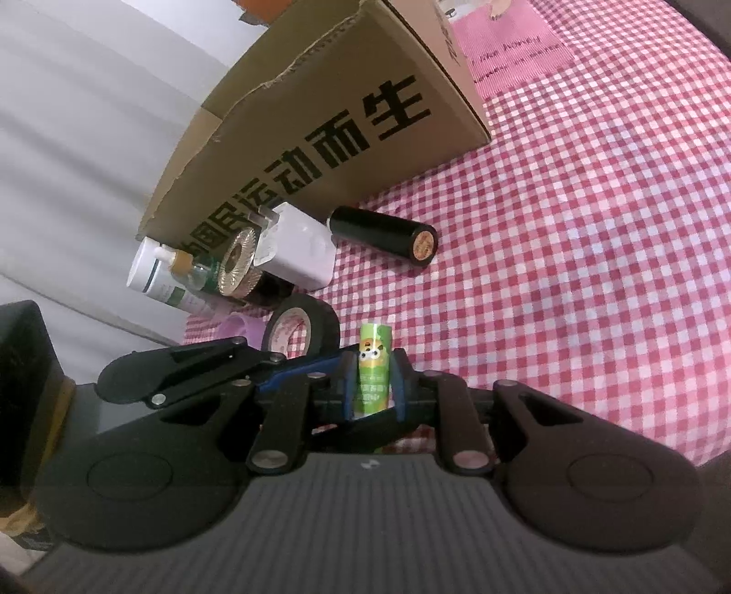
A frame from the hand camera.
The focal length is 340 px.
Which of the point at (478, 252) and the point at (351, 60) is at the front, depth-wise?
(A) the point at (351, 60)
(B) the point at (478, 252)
A

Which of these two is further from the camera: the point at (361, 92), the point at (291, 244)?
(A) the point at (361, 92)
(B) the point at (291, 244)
B

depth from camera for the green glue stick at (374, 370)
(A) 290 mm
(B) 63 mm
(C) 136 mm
C

